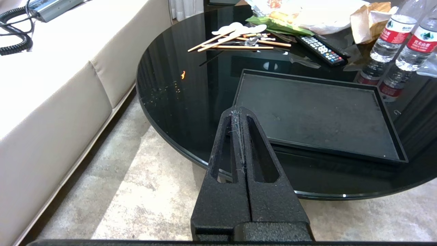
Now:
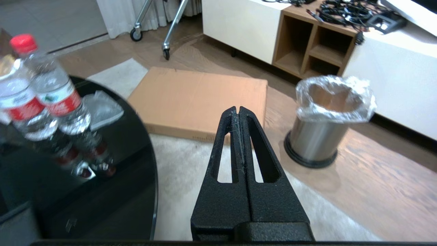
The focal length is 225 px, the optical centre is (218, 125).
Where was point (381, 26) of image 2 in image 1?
out of view
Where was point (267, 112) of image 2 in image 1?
hidden
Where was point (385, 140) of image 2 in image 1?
out of view
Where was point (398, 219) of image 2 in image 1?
out of view
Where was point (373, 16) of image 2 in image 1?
out of view
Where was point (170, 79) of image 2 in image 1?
hidden
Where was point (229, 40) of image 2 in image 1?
hidden
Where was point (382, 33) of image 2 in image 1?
out of view
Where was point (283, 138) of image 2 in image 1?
hidden
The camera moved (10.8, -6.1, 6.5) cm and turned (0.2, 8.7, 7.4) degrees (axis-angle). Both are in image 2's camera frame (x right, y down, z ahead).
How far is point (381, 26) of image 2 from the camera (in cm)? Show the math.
Match in image 1: out of view, so can't triangulate
Estimated depth ≈ 88.4 cm
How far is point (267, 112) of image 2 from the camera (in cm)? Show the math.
Match in image 1: hidden, so can't triangulate
Estimated depth ≈ 120.5 cm
